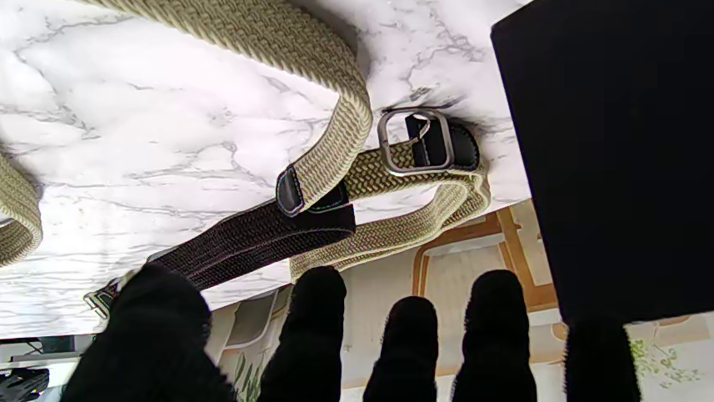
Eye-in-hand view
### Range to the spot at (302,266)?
approximately 547 millimeters

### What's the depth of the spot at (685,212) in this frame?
approximately 157 millimeters

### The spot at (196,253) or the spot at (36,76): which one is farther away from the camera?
the spot at (196,253)

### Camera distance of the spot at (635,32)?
approximately 177 millimeters

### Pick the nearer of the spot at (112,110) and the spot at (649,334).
the spot at (112,110)

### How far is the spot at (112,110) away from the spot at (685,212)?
approximately 261 millimeters

